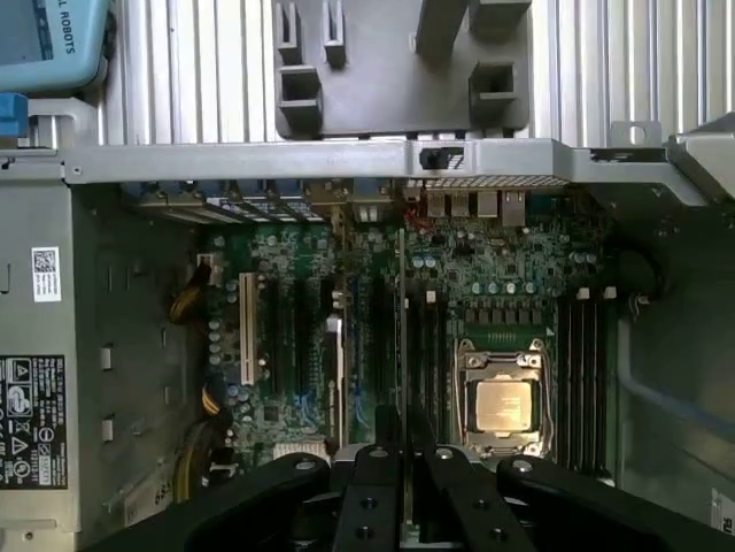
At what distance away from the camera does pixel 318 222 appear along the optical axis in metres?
0.352

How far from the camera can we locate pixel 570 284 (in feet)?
1.156

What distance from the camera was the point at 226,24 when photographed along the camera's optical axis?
0.372 meters

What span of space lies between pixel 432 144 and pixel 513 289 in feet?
0.581

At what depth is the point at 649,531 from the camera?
76 mm

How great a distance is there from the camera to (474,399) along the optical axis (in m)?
0.351

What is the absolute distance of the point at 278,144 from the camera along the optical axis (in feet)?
0.668

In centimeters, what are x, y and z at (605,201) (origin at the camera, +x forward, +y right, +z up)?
(29.0, 15.4, 5.1)

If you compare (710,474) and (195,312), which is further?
(195,312)

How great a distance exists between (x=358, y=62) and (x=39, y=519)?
36.0 centimetres

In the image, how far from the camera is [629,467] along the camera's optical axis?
0.338 m

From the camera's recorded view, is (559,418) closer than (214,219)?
No

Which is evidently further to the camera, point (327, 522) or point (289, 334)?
point (289, 334)

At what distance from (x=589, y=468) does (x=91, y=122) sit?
491 mm

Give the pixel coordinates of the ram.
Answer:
(402, 334)

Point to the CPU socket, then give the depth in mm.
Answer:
[503, 403], 349 mm

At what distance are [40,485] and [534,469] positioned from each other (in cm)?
23.0

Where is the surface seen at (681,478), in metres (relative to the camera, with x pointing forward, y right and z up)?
(0.280, 0.197, -0.124)

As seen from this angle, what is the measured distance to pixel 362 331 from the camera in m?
0.357
